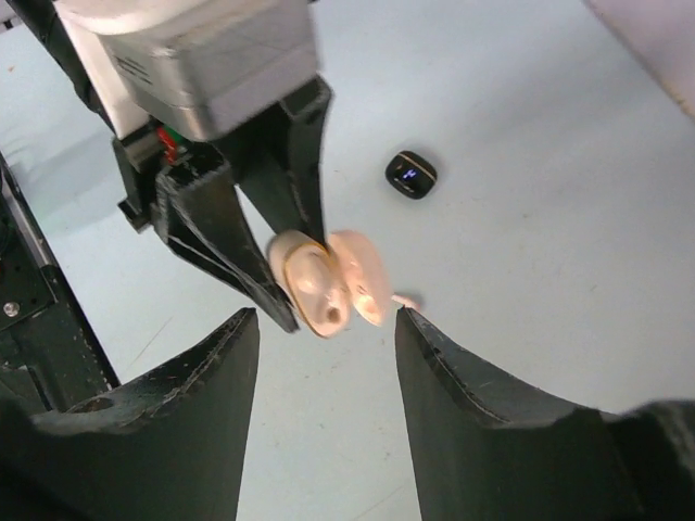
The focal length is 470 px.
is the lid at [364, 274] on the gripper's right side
Yes
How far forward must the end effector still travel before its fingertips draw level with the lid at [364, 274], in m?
0.04
